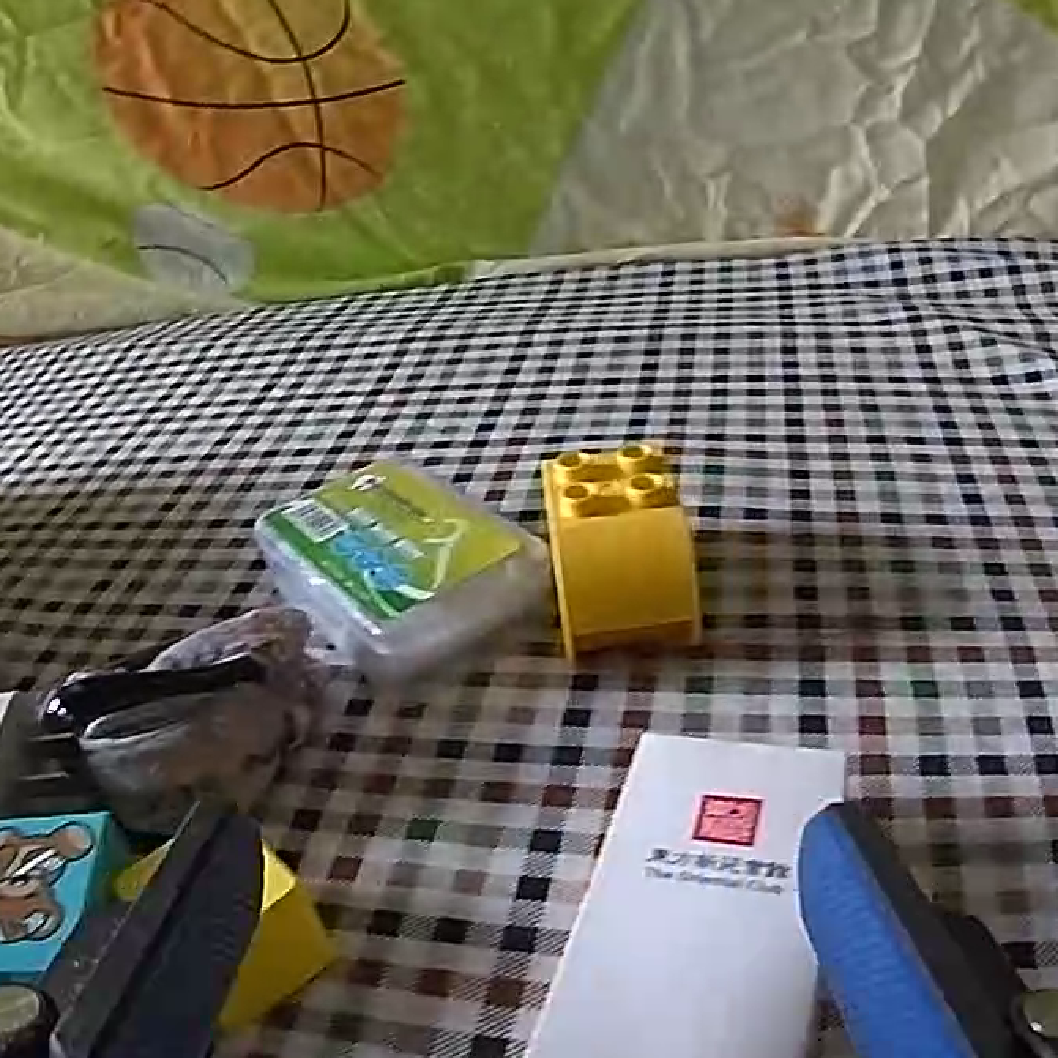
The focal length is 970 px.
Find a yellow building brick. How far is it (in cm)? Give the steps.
Pixel: (620, 551)
Edges: (551, 557), (694, 541)
Span in the image = √((694 - 551)² + (557 - 541)²) = 144 px
Real span ≈ 3.3 cm
Distance = focal length · real span / span in the image = 970 · 3.3 / 144 = 22.2 cm
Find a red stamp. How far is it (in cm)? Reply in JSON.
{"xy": [732, 820], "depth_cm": 16.1}
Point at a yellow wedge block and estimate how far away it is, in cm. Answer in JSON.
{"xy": [289, 937], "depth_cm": 16.5}
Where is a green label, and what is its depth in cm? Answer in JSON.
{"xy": [399, 566], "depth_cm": 24.1}
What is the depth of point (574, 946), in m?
0.145
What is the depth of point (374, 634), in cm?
22.6
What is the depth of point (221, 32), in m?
0.405
